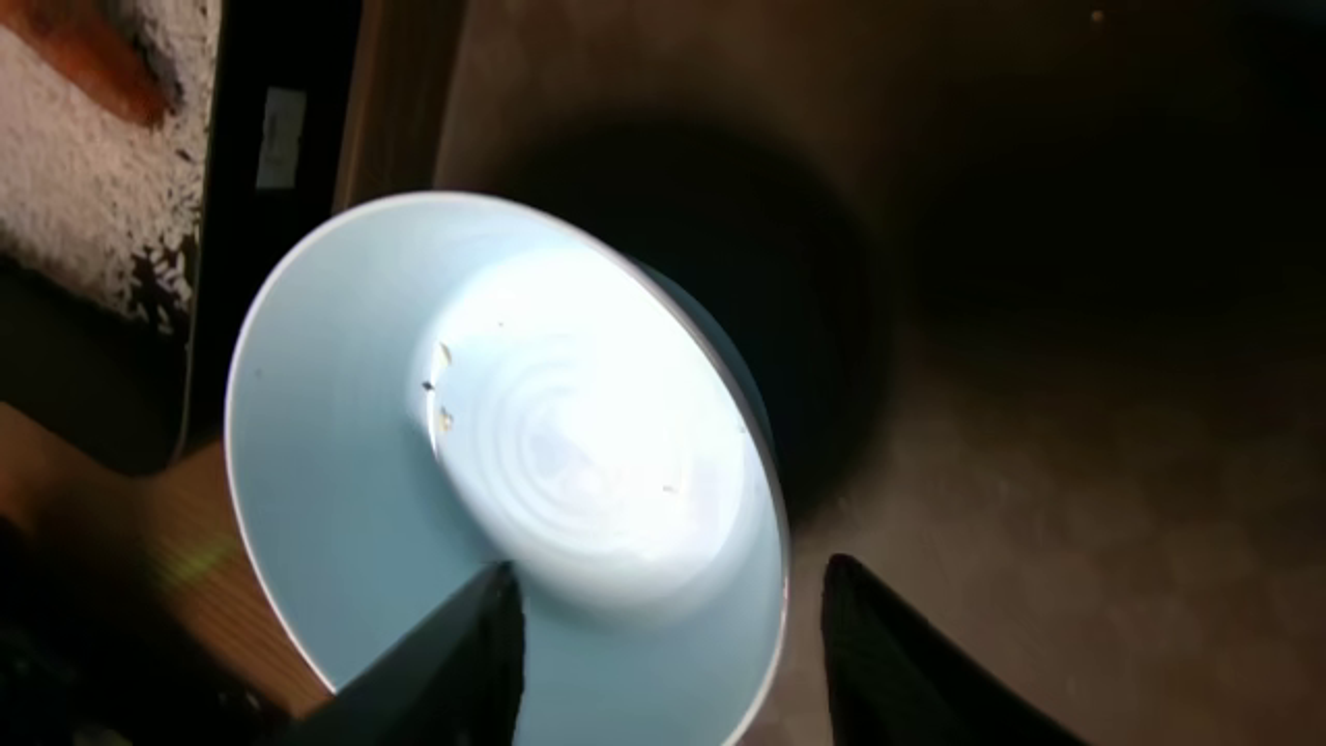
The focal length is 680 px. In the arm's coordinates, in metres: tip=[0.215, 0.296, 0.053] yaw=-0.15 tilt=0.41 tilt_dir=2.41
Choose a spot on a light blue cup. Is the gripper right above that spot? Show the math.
Light blue cup: pixel (365, 539)
Spot straight below the gripper: (746, 479)
Error right in the picture ~ -0.088 m
Error up in the picture ~ -0.020 m
Picture right, in the arm's axes = (cos(yaw), sin(yaw)) = (cos(-0.15), sin(-0.15)) = (0.989, -0.149)
Picture up, in the arm's axes = (-sin(yaw), cos(yaw)) = (0.149, 0.989)
Move = error right * picture right + error up * picture up = -0.088 * (0.989, -0.149) + (-0.020) * (0.149, 0.989) = (-0.090, -0.007) m
New position = tip + move = (0.215, 0.296) + (-0.090, -0.007) = (0.125, 0.289) m
Length of the move = sqrt((-0.090)**2 + (-0.007)**2) = 0.090 m
Lined up (within 0.02 m)? 0.090 >= 0.02, so no
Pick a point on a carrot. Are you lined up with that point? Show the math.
Carrot: pixel (79, 54)
Spot straight below the gripper: (746, 479)
Error right in the picture ~ -0.173 m
Error up in the picture ~ 0.096 m
Picture right, in the arm's axes = (cos(yaw), sin(yaw)) = (cos(-0.15), sin(-0.15)) = (0.989, -0.149)
Picture up, in the arm's axes = (-sin(yaw), cos(yaw)) = (0.149, 0.989)
Move = error right * picture right + error up * picture up = -0.173 * (0.989, -0.149) + 0.096 * (0.149, 0.989) = (-0.157, 0.121) m
New position = tip + move = (0.215, 0.296) + (-0.157, 0.121) = (0.058, 0.417) m
Length of the move = sqrt((-0.157)**2 + 0.121**2) = 0.198 m
Lined up (within 0.02 m)? 0.198 >= 0.02, so no
